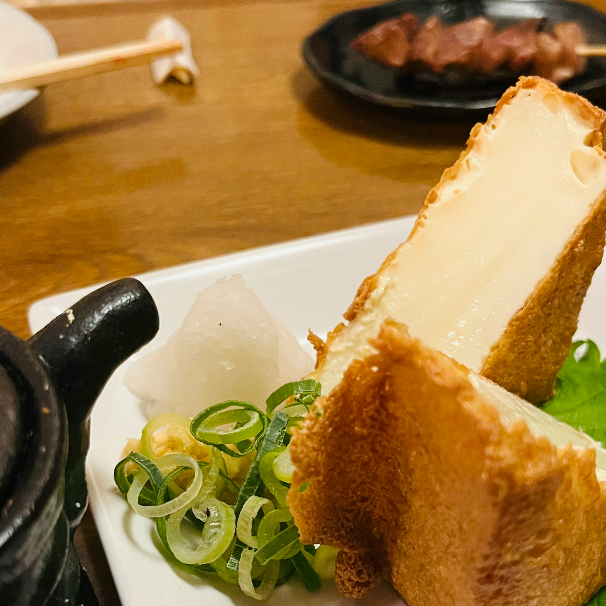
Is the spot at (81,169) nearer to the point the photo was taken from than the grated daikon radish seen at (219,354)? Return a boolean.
false
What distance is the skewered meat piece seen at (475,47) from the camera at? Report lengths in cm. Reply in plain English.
The skewered meat piece seen at (475,47) appears at a camera distance of 39.2 cm.
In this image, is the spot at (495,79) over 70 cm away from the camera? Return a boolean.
false
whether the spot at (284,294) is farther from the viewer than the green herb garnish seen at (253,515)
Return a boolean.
true
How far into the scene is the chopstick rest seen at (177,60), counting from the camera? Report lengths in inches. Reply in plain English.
The distance from the camera to the chopstick rest seen at (177,60) is 16.4 in.
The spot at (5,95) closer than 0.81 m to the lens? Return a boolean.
true
